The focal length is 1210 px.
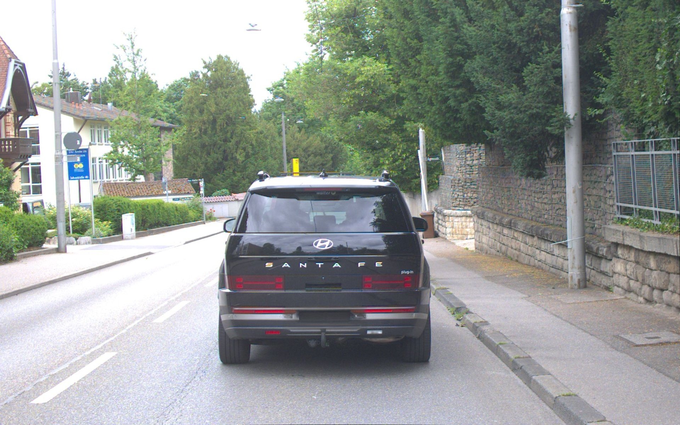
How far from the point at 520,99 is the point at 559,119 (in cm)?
62

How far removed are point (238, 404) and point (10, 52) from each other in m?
60.2

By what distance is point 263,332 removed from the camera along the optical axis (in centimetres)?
989

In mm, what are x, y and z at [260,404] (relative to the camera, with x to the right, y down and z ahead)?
(-592, 1499, 9296)

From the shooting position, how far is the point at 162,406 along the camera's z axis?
9.13 meters

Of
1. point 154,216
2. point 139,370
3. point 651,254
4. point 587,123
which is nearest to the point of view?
point 139,370

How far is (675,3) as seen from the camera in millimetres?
12696

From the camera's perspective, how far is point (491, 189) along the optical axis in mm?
30176

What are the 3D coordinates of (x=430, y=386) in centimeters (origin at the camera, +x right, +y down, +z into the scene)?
(76, 144, 989)

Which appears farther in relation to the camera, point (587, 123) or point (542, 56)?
point (542, 56)

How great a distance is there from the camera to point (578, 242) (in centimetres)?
1826

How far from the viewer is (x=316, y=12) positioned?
52.8 meters

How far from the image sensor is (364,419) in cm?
854

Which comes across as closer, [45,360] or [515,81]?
[45,360]

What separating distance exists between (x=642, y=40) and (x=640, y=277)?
2.84m

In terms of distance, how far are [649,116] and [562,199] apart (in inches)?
246

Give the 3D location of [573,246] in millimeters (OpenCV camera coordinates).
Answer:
(3634, 583, 18677)

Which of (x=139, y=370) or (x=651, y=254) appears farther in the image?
(x=651, y=254)

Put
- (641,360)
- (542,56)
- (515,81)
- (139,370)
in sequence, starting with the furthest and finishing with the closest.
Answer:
(515,81), (542,56), (139,370), (641,360)

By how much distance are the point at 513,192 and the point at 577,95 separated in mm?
9953

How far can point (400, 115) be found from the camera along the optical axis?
2048 inches

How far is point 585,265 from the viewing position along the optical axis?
1652 centimetres

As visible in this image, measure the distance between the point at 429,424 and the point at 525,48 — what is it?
10.8 m
